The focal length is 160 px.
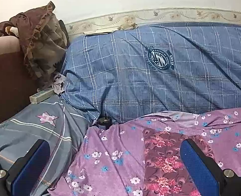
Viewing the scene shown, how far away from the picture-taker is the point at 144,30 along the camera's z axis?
2.419ft

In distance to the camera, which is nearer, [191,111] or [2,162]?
[2,162]

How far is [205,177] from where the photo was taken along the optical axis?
71 millimetres

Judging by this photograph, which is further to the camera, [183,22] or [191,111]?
[183,22]

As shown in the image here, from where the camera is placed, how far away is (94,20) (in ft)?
3.040

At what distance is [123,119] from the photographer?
0.731 m

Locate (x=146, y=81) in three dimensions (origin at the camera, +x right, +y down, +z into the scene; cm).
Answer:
(11.8, -7.7, 69.6)

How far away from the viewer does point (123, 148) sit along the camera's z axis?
502 mm

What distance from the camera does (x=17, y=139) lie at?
16.79 inches

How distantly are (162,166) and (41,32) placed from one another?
781 mm

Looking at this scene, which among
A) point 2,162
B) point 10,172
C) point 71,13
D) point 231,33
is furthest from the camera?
point 71,13

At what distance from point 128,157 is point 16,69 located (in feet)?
2.052

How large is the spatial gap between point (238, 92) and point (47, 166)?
858mm

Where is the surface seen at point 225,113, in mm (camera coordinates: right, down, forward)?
(479, 69, 589)

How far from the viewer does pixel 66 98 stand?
2.475ft

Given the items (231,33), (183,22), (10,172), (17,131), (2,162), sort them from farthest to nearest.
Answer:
(183,22), (231,33), (17,131), (2,162), (10,172)

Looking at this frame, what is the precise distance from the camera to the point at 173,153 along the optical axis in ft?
1.348

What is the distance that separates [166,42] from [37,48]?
0.643 metres

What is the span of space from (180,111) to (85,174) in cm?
47.5

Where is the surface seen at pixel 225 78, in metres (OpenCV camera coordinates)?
(0.505, -0.089, 0.615)

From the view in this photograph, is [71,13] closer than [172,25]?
No

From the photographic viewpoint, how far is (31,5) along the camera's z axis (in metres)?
0.945

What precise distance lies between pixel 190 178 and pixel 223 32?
724 millimetres
